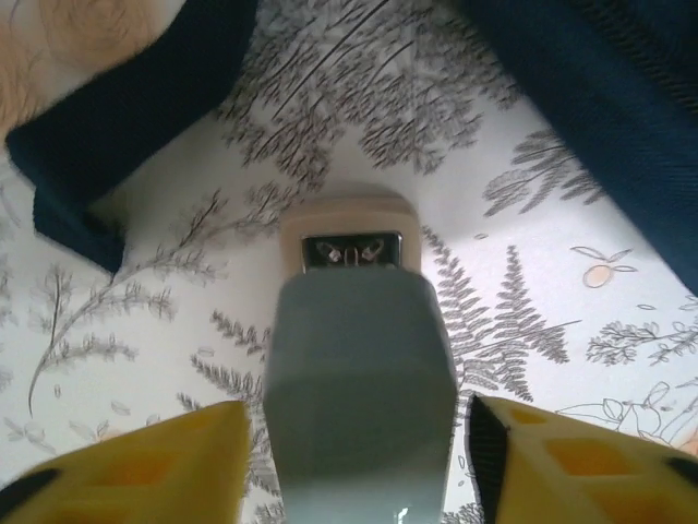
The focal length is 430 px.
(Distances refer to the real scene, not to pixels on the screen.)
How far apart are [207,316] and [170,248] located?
25 millimetres

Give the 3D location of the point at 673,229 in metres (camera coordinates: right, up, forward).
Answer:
(0.069, 0.007, 0.090)

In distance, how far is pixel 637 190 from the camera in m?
0.09

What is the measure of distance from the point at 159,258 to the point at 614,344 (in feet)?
0.49

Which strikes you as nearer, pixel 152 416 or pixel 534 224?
pixel 534 224

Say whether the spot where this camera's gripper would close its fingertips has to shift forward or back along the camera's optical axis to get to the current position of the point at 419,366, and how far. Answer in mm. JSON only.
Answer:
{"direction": "back", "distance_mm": 23}

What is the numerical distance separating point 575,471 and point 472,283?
2.67 inches

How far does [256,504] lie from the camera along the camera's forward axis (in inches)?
6.79

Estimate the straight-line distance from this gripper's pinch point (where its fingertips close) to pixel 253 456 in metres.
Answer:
0.09

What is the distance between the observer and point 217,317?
138 mm

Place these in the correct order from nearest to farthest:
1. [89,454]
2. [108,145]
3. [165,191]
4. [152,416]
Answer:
[89,454] < [108,145] < [165,191] < [152,416]

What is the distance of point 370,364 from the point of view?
0.232 ft

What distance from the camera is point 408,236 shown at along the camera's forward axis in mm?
113

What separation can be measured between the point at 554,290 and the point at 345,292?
0.08 metres

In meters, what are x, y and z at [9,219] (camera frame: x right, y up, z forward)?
(-0.102, 0.013, 0.125)

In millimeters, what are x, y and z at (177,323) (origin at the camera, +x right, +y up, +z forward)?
(-58, -20, 139)

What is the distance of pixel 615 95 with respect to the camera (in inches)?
2.88

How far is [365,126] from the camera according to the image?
115 millimetres

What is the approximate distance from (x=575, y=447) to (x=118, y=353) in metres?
0.14

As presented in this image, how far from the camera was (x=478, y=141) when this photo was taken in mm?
116

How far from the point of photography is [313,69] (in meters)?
0.11

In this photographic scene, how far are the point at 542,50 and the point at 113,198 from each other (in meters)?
0.12

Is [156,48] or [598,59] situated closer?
[598,59]

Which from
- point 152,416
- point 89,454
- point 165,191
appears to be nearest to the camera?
point 89,454

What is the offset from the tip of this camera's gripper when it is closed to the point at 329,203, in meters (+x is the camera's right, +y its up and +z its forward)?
(-0.008, 0.051, 0.026)

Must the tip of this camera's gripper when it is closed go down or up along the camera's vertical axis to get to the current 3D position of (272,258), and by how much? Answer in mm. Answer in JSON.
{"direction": "up", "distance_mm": 36}

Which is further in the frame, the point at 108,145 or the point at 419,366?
the point at 108,145
